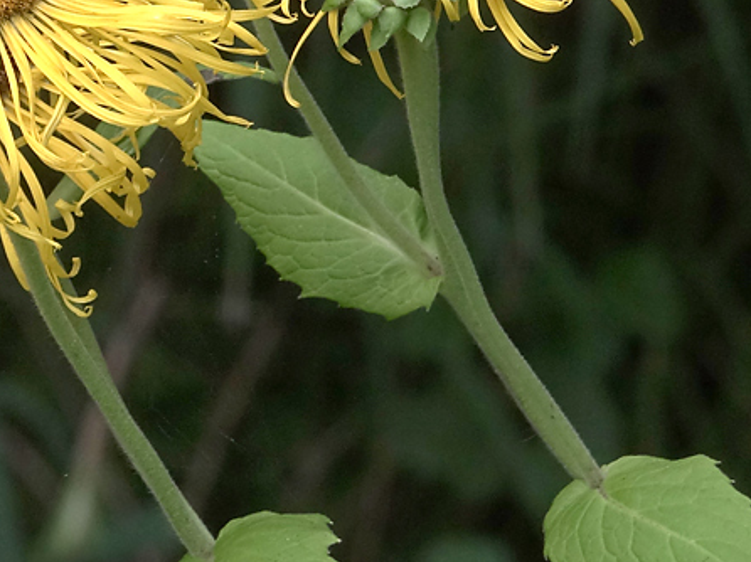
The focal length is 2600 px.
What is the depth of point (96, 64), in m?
0.366
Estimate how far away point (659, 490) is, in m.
0.369
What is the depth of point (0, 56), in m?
0.376
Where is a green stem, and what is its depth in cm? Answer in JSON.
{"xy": [465, 268], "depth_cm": 37.5}
